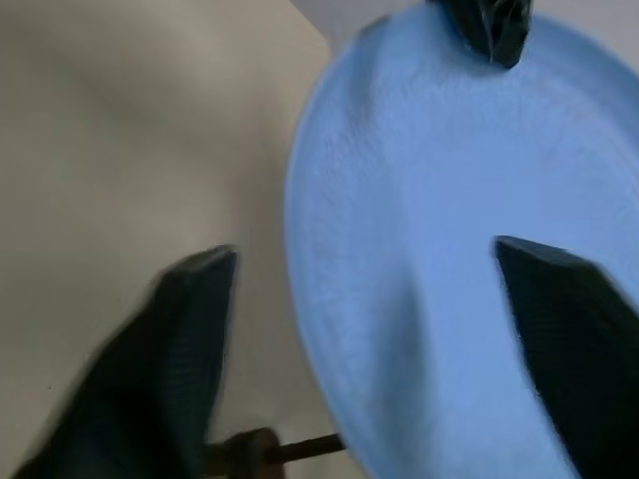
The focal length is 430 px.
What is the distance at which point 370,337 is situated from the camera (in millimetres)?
114

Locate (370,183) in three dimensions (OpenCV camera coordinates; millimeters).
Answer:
(16, -17, 132)

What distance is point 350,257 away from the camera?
0.119 metres

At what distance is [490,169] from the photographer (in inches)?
6.11

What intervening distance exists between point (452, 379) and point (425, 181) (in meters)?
0.063

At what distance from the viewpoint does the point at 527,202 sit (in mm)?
159

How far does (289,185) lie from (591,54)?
0.145 meters

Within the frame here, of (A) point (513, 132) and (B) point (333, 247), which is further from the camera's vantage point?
(A) point (513, 132)

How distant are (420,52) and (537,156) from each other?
0.209 feet

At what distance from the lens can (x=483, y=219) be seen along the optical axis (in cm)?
14.8

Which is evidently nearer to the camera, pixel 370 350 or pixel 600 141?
pixel 370 350

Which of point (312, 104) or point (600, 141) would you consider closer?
point (312, 104)

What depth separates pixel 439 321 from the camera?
4.97 inches

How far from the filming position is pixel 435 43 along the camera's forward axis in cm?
14.7

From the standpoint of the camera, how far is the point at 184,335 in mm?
69

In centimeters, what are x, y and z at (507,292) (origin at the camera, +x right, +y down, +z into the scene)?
(4.2, 1.2, 9.6)

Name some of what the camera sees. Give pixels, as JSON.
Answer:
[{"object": "blue plate", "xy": [485, 255]}]
